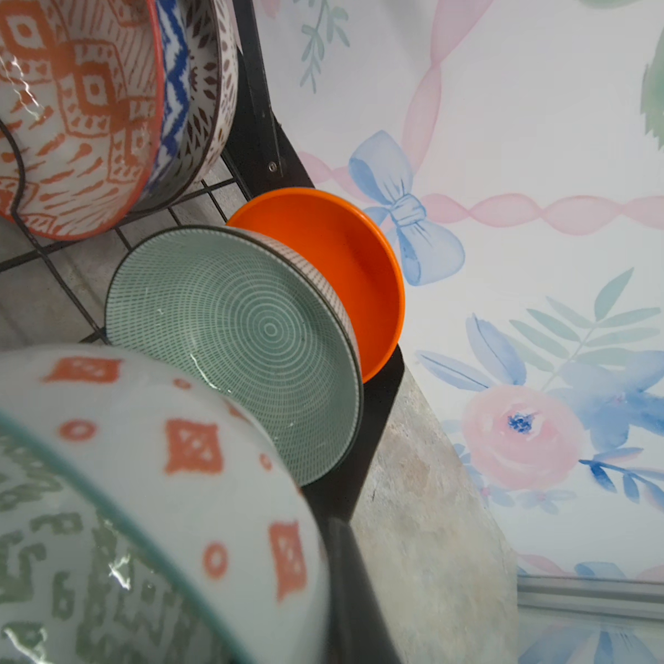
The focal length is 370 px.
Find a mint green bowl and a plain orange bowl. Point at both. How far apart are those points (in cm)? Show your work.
Mint green bowl: pixel (235, 339), depth ≈ 17.5 cm
Plain orange bowl: pixel (345, 253), depth ≈ 19.9 cm
Offset in the image plane ≈ 6.8 cm
Depth offset = 19.9 − 17.5 = 2.4 cm
Distance = √(offset in the image plane² + depth offset²) = √(6.8² + 2.4²) = 7.2 cm
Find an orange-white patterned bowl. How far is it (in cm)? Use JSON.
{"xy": [42, 116], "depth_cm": 16.7}
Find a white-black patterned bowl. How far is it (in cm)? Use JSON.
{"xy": [208, 79], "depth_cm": 13.6}
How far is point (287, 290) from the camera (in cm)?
14.4
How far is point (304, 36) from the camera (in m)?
0.316
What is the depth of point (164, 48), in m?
0.110
